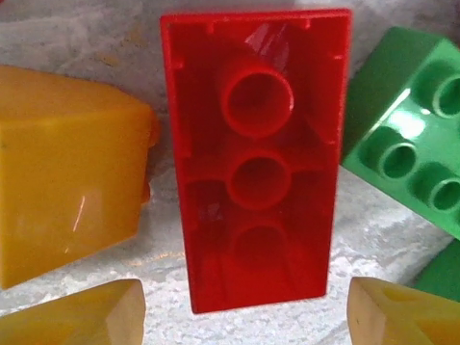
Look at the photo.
**If I want to set a napkin beside the orange brick at x=33, y=176 on the side away from the green brick at x=447, y=168, which side of the orange brick at x=33, y=176 is that in the image, left or right?**
Left.

**If the orange brick at x=33, y=176 and the green brick at x=447, y=168 were packed in a box in reverse order from how the photo shows them, which side would the orange brick at x=33, y=176 be on, right or left?**
Right.

